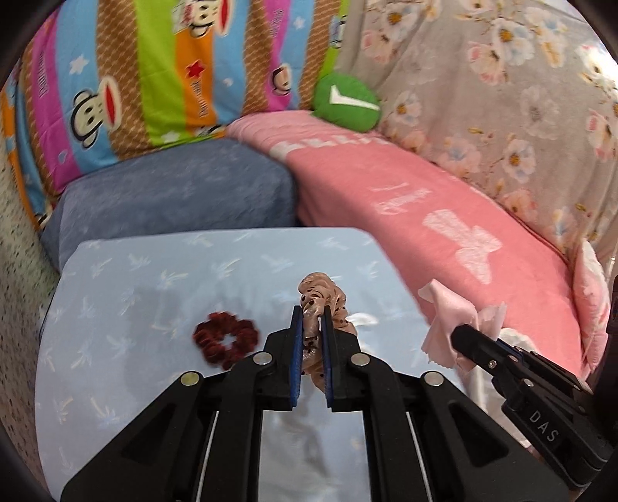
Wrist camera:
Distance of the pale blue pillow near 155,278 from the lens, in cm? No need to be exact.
about 32cm
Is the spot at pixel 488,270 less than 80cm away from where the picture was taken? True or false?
true
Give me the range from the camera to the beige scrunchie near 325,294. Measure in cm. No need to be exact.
about 15cm
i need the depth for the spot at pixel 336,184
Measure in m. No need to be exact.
about 0.59m
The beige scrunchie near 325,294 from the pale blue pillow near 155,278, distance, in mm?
about 311mm
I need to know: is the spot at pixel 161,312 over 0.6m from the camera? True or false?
false
